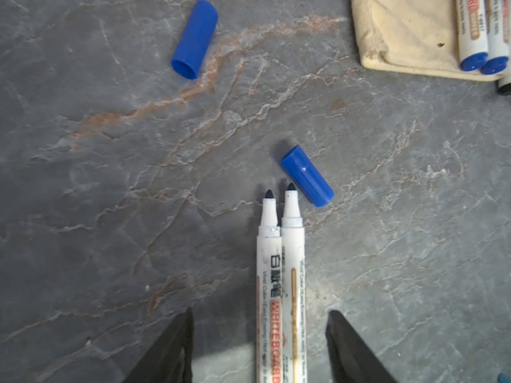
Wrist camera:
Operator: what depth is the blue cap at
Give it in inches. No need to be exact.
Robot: About 5 inches.
